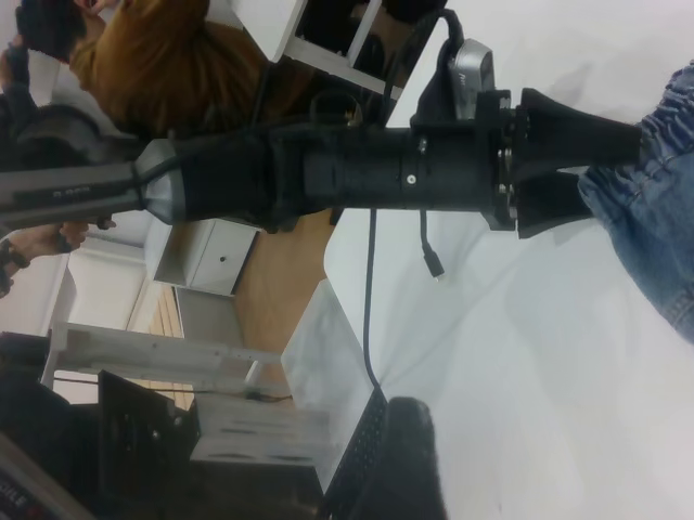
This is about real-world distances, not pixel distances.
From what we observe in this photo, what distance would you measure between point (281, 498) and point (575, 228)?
1032 mm

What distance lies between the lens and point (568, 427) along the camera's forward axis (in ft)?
1.52

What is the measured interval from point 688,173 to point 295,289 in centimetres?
222.8

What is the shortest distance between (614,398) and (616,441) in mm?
28

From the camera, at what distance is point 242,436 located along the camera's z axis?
3.926 feet

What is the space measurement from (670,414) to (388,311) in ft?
1.09

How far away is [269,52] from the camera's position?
1.70 meters

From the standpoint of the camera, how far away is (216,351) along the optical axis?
4.972 feet

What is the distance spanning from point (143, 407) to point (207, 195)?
91.6 centimetres

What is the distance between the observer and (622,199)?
16.29 inches

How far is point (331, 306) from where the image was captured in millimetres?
1448

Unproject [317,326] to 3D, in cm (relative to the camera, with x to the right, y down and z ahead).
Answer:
(-5.4, 13.6, 148.4)

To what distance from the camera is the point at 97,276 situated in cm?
314.0

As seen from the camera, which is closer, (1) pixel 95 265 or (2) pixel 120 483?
(2) pixel 120 483

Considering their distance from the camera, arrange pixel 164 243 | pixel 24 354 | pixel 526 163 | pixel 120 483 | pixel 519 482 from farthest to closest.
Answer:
pixel 164 243
pixel 24 354
pixel 120 483
pixel 519 482
pixel 526 163

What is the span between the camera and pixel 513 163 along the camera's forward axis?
379 millimetres

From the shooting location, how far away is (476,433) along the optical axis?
54.3cm

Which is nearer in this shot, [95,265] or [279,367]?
[279,367]

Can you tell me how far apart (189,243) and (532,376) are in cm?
267.4

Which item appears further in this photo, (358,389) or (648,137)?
(358,389)

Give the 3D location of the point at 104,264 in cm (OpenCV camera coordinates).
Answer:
(-111.9, -0.8, 313.9)

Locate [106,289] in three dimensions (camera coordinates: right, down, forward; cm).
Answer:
(-112.2, 11.1, 317.4)

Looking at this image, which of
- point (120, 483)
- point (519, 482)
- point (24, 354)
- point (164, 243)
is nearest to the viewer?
point (519, 482)
